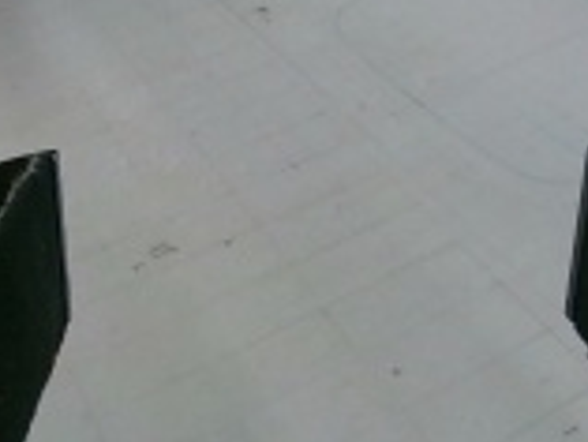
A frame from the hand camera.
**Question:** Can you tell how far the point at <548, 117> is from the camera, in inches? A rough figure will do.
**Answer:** Maybe 12 in.

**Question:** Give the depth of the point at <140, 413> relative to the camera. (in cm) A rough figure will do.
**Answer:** Maybe 22 cm.

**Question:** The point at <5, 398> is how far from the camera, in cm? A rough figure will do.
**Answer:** Depth: 8 cm.

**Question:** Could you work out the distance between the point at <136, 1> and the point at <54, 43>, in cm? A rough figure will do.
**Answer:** I'd say 5 cm.

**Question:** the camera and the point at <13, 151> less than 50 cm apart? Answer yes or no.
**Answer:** Yes.

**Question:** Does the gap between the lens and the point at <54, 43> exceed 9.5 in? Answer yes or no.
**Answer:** Yes.

